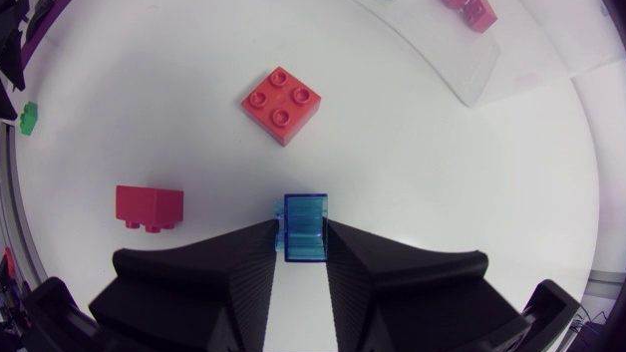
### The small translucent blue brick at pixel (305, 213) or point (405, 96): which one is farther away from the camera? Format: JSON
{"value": "point (405, 96)"}

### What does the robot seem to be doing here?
It seems to be picking up or moving toy building bricks on a white surface.

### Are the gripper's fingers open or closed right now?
The fingers are nearly closed, with a brick between their tips.

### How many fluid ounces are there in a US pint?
There are 16 US fluid ounces in a US pint.

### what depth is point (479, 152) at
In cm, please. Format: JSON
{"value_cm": 14.5}

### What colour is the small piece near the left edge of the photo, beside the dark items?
Bright green.

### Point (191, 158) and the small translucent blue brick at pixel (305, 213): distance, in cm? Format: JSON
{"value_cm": 7.9}

